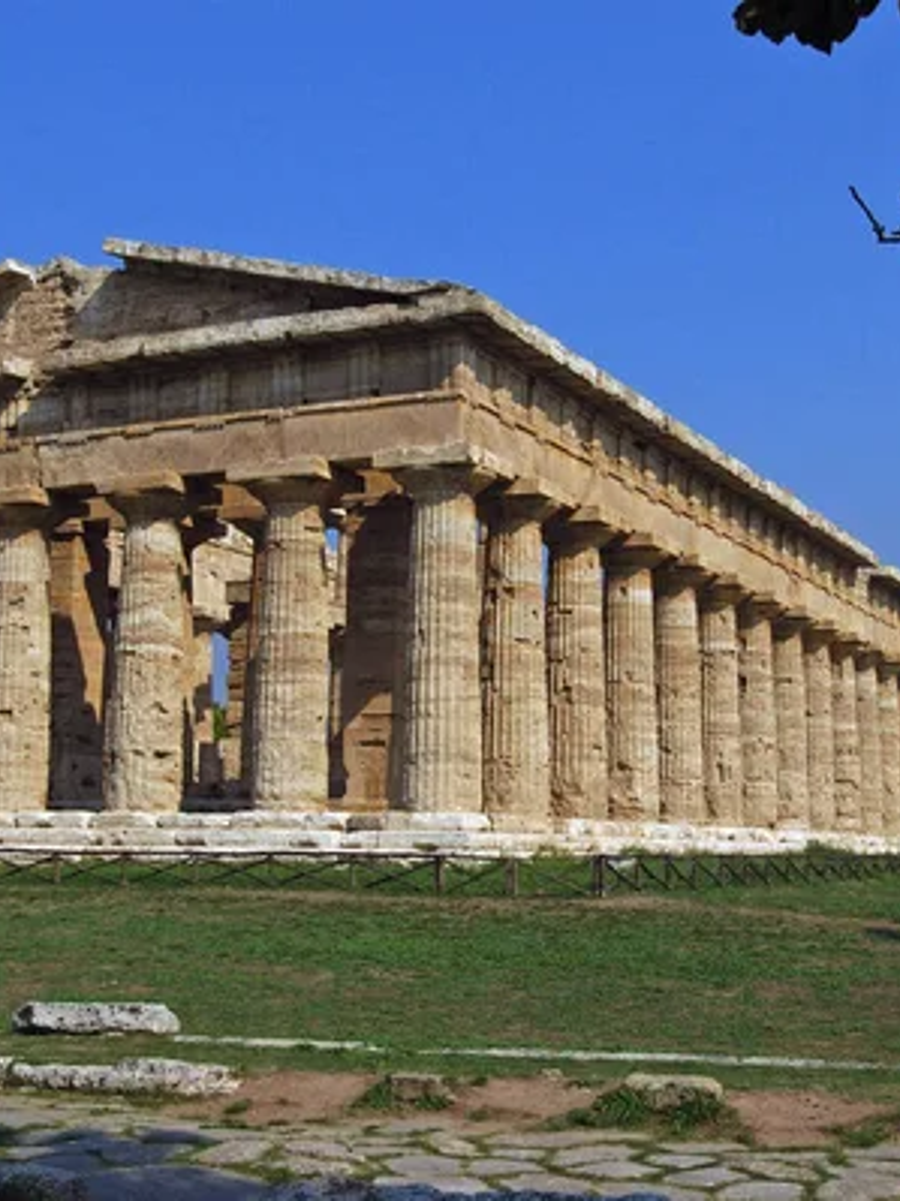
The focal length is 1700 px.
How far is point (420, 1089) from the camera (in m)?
9.48
